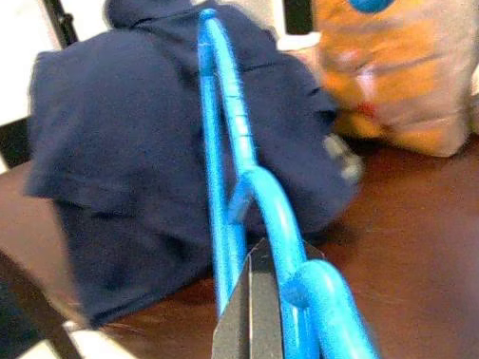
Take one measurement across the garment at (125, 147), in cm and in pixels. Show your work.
True span ≈ 27.4 cm
Opposite edges: (27, 192), (305, 68)
Apparent span = √((305 − 27)² + (192 − 68)²) = 304 px
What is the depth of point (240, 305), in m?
0.07
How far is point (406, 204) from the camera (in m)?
0.36
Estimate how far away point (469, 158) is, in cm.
40.0
